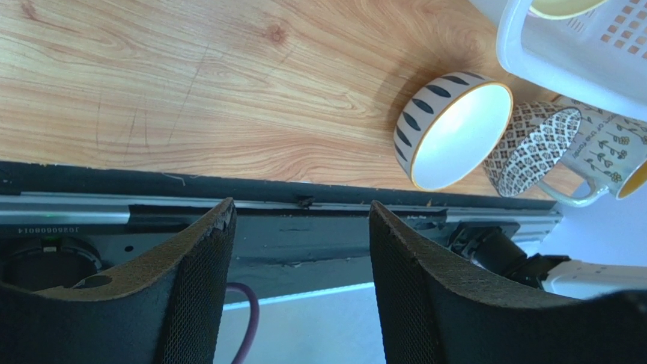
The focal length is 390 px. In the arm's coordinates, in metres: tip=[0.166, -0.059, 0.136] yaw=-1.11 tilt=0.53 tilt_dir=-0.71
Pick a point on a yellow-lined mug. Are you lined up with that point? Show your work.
Yellow-lined mug: at (626, 150)
Spot straight below the gripper: (201, 68)
Error right in the picture ~ 0.417 m
Error up in the picture ~ -0.143 m
Picture right, in the arm's axes = (cos(yaw), sin(yaw)) = (cos(-1.11), sin(-1.11)) = (0.445, -0.896)
Picture up, in the arm's axes = (-sin(yaw), cos(yaw)) = (0.896, 0.445)
Move = error right * picture right + error up * picture up = 0.417 * (0.445, -0.896) + (-0.143) * (0.896, 0.445) = (0.057, -0.437) m
Goal = tip + move = (0.166, -0.059) + (0.057, -0.437) = (0.223, -0.496) m
Distance to move = sqrt(0.057**2 + (-0.437)**2) = 0.441 m
Lined up (within 0.02 m)? 0.441 >= 0.02, so no
